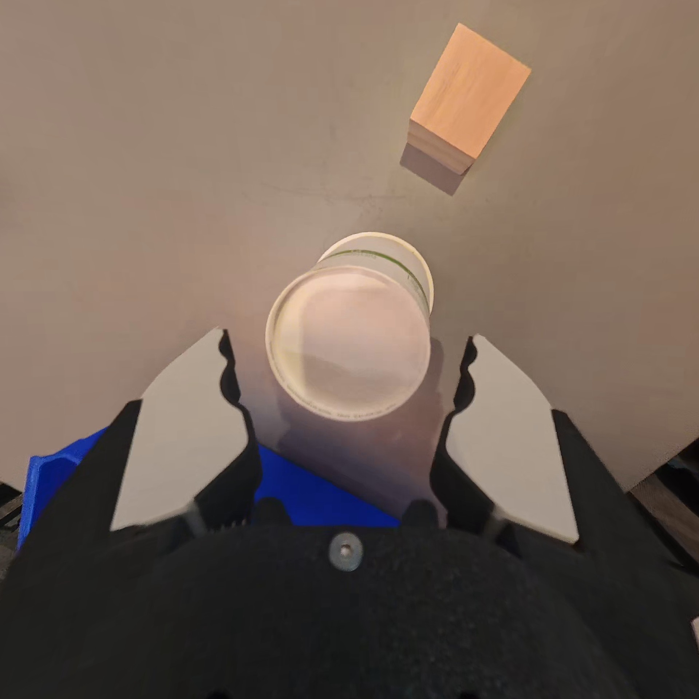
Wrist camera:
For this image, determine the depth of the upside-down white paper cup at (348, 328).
About 4.3 in.
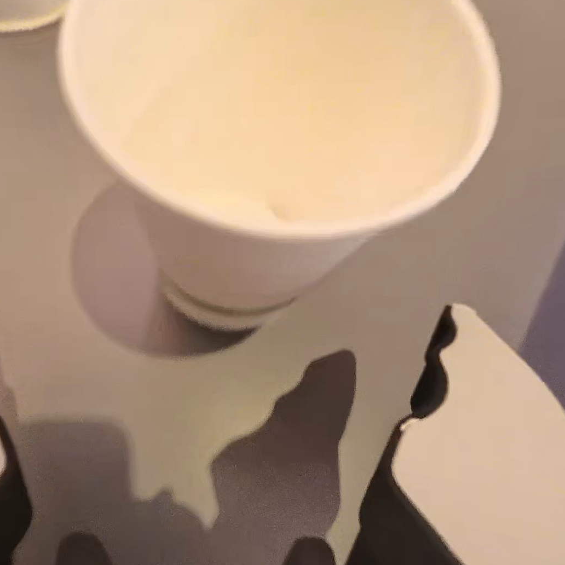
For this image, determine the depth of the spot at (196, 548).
About 5.9 in.
